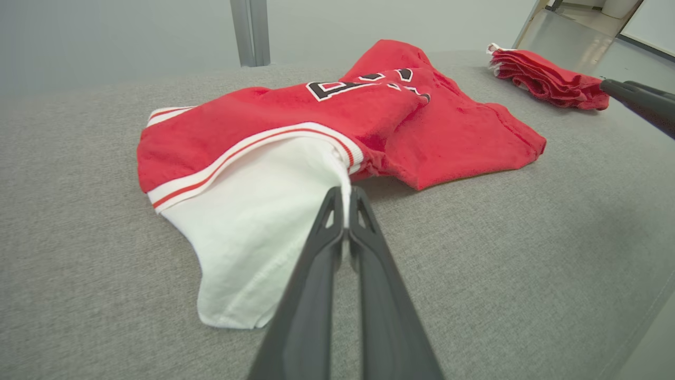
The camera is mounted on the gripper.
Q: Please identify which of point (473, 63) and point (434, 210) is nearest the camera. Tell me briefly.
A: Out of point (473, 63) and point (434, 210), closest to the camera is point (434, 210).
Q: What is the true 3D distance from point (379, 62) to point (225, 177)? Roughly is fine. Tell me briefly.
A: The segment joining point (379, 62) and point (225, 177) has a length of 10 inches.
Q: I want to know how far point (225, 177) is from the camera. Roughly is fine. Tell me briefly.
A: Along the camera's viewing axis, point (225, 177) is 6 inches out.
